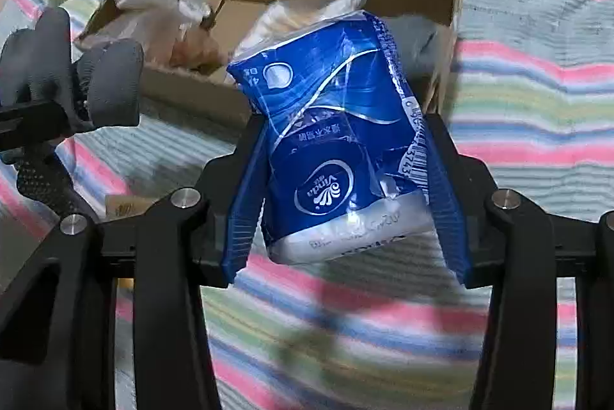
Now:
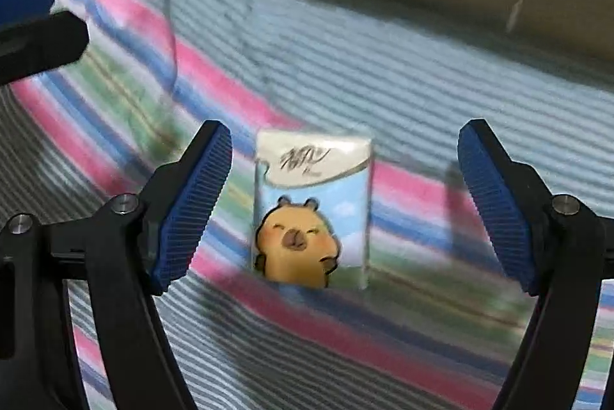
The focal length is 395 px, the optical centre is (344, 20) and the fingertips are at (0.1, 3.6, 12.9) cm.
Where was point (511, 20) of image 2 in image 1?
[245, 123]
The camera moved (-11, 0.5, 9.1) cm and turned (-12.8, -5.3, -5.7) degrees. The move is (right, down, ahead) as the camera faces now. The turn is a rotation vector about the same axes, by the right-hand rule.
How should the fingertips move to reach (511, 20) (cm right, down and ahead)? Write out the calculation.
Match in image 1: (245, 123)
Lens distortion: too large to triangulate
Estimated depth ≈ 15.8 cm
Right of the camera ≈ 7.1 cm
Down from the camera ≈ 0.0 cm
From the fingertips = (right, down, depth) - fingertips = (7.1, 0.0, 15.8) - (0.1, 3.6, 12.9) = (7.0, -3.6, 2.9) cm
Between the fingers? no
